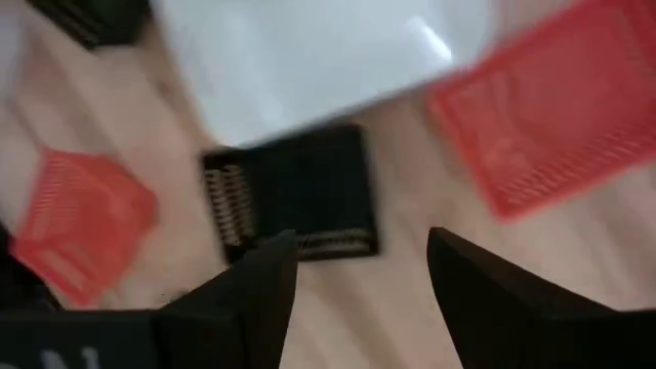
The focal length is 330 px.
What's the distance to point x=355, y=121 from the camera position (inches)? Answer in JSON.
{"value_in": 12.2}
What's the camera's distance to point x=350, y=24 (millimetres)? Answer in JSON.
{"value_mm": 288}
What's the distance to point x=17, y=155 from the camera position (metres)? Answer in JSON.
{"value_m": 0.426}
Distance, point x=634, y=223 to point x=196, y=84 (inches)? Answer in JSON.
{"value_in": 14.4}
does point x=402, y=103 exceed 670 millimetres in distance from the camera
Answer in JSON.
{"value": false}
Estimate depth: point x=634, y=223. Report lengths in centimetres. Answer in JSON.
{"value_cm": 27.3}
